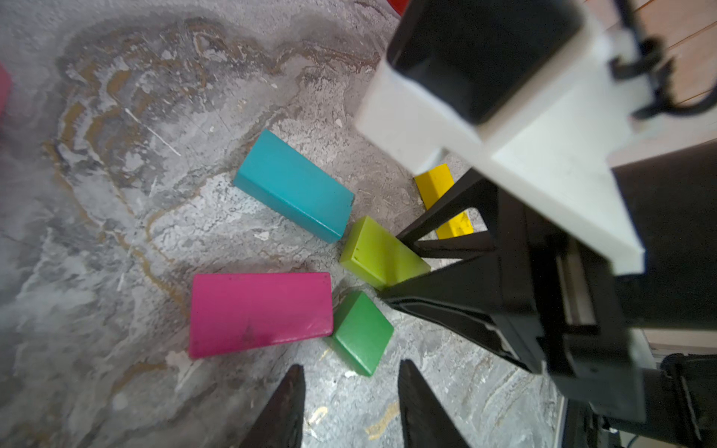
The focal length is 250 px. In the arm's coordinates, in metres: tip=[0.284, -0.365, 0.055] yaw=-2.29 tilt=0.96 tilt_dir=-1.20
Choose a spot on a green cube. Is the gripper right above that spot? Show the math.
Green cube: pixel (359, 339)
Going straight down, the gripper lands at: (309, 360)
Gap right in the picture ~ 0.022 m
Gap up in the picture ~ 0.008 m
Picture right, in the arm's axes = (cos(yaw), sin(yaw)) = (cos(-2.29), sin(-2.29)) = (-0.659, -0.752)
Picture up, in the arm's axes = (-sin(yaw), cos(yaw)) = (0.752, -0.659)
Move = gap right * picture right + gap up * picture up = 0.022 * (-0.659, -0.752) + 0.008 * (0.752, -0.659) = (-0.008, -0.022) m
New position = tip + move = (0.284, -0.365) + (-0.008, -0.022) = (0.276, -0.387) m
Length of the move = sqrt((-0.008)**2 + (-0.022)**2) = 0.023 m
Lined up (within 0.02 m)? 0.023 >= 0.02, so no
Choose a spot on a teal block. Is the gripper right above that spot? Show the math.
Teal block: pixel (277, 176)
Going straight down, the gripper lands at: (309, 360)
Gap right in the picture ~ -0.029 m
Gap up in the picture ~ 0.080 m
Picture right, in the arm's axes = (cos(yaw), sin(yaw)) = (cos(-2.29), sin(-2.29)) = (-0.659, -0.752)
Picture up, in the arm's axes = (-sin(yaw), cos(yaw)) = (0.752, -0.659)
Move = gap right * picture right + gap up * picture up = -0.029 * (-0.659, -0.752) + 0.080 * (0.752, -0.659) = (0.079, -0.031) m
New position = tip + move = (0.284, -0.365) + (0.079, -0.031) = (0.363, -0.396) m
Length of the move = sqrt(0.079**2 + (-0.031)**2) = 0.085 m
Lined up (within 0.02 m)? 0.085 >= 0.02, so no
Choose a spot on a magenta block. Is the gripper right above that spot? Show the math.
Magenta block: pixel (250, 310)
Going straight down, the gripper lands at: (309, 360)
Gap right in the picture ~ -0.034 m
Gap up in the picture ~ 0.021 m
Picture right, in the arm's axes = (cos(yaw), sin(yaw)) = (cos(-2.29), sin(-2.29)) = (-0.659, -0.752)
Picture up, in the arm's axes = (-sin(yaw), cos(yaw)) = (0.752, -0.659)
Move = gap right * picture right + gap up * picture up = -0.034 * (-0.659, -0.752) + 0.021 * (0.752, -0.659) = (0.038, 0.012) m
New position = tip + move = (0.284, -0.365) + (0.038, 0.012) = (0.322, -0.353) m
Length of the move = sqrt(0.038**2 + 0.012**2) = 0.040 m
Lined up (within 0.02 m)? 0.040 >= 0.02, so no
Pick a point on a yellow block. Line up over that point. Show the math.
Yellow block: pixel (434, 187)
Going straight down, the gripper lands at: (309, 360)
Gap right in the picture ~ 0.090 m
Gap up in the picture ~ 0.108 m
Picture right, in the arm's axes = (cos(yaw), sin(yaw)) = (cos(-2.29), sin(-2.29)) = (-0.659, -0.752)
Picture up, in the arm's axes = (-sin(yaw), cos(yaw)) = (0.752, -0.659)
Move = gap right * picture right + gap up * picture up = 0.090 * (-0.659, -0.752) + 0.108 * (0.752, -0.659) = (0.022, -0.139) m
New position = tip + move = (0.284, -0.365) + (0.022, -0.139) = (0.306, -0.504) m
Length of the move = sqrt(0.022**2 + (-0.139)**2) = 0.141 m
Lined up to begin with (within 0.02 m)? 0.141 >= 0.02, so no
